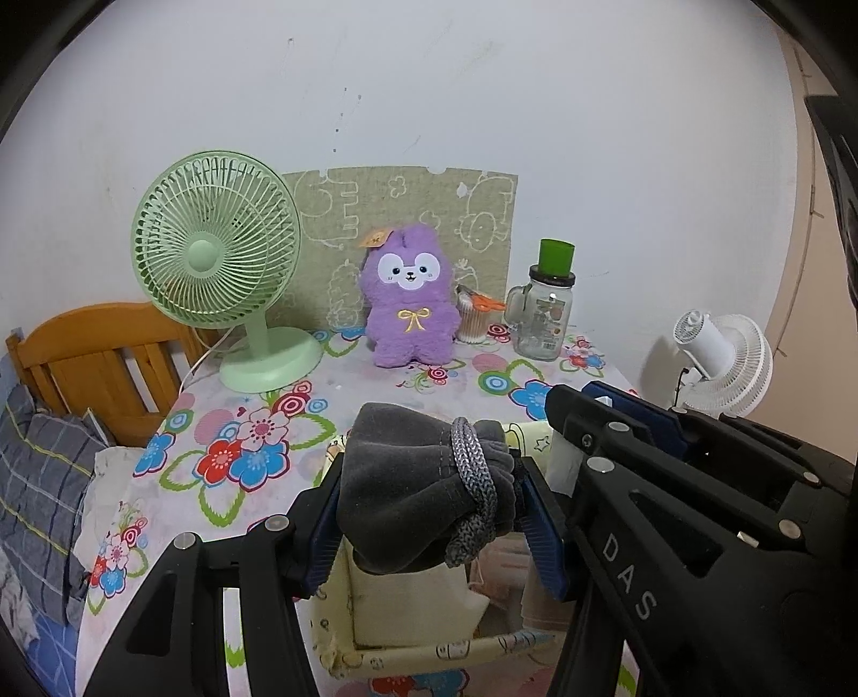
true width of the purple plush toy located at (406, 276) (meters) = 0.118
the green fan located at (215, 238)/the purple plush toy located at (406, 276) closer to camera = green fan
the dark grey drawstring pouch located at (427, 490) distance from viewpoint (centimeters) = 8.6
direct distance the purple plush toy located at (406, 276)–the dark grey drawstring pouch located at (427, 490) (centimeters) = 40.8
